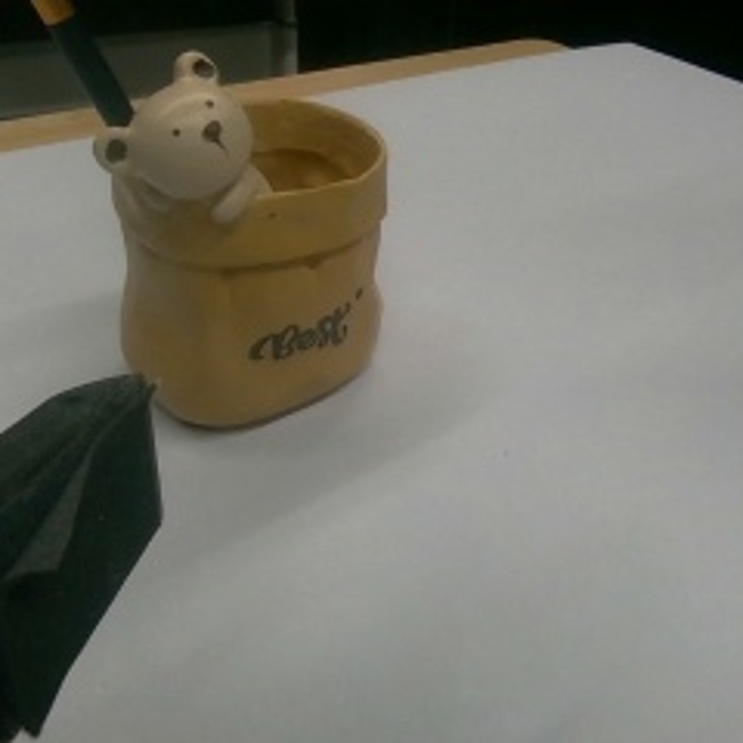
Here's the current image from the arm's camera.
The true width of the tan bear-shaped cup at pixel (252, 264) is 0.074 m.
